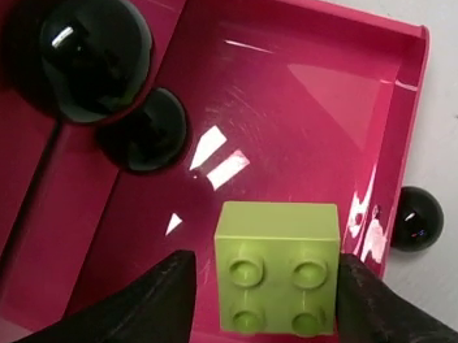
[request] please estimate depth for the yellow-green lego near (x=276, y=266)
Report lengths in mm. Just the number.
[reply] 132
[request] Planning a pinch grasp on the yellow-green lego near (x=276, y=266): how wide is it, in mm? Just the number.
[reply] 31
